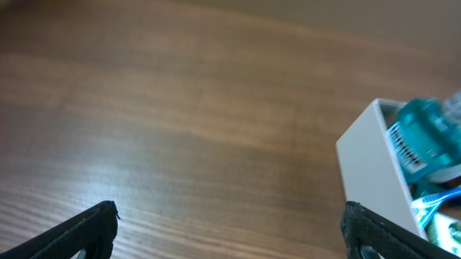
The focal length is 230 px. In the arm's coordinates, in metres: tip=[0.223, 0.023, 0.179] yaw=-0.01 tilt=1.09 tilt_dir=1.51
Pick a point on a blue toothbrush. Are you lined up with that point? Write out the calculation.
Blue toothbrush: pixel (426, 204)
Going straight down, the gripper lands: below the image
Error right in the image: about 0.257 m
Error up in the image: about 0.066 m
Image right, in the arm's axes = (cos(yaw), sin(yaw)) = (cos(-0.01), sin(-0.01)) = (1.000, -0.010)
Image up, in the arm's axes = (-sin(yaw), cos(yaw)) = (0.010, 1.000)
Move = error right * image right + error up * image up = 0.257 * (1.000, -0.010) + 0.066 * (0.010, 1.000) = (0.258, 0.063) m
Goal = tip + move = (0.223, 0.023) + (0.258, 0.063) = (0.481, 0.086) m
Length of the move = sqrt(0.258^2 + 0.063^2) = 0.266 m
Lined up (within 0.02 m)? 0.266 >= 0.02, so no
